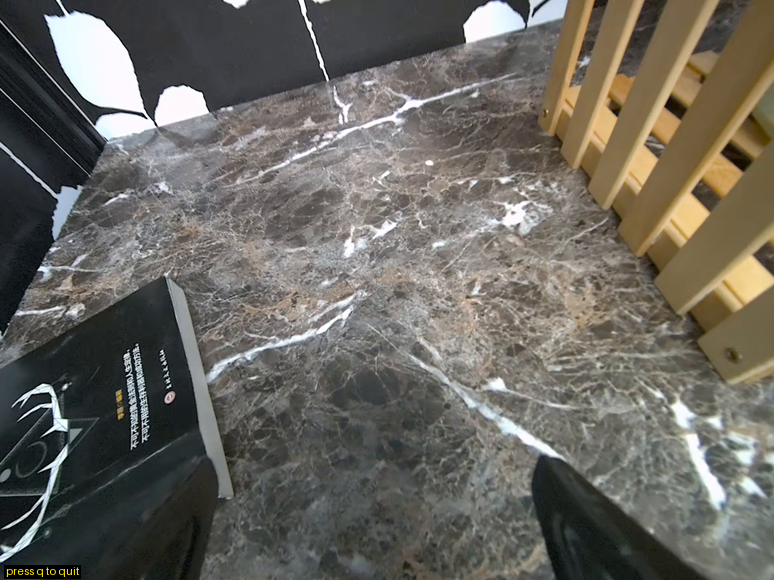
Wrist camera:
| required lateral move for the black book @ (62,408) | left |
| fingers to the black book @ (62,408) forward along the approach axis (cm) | 8 |
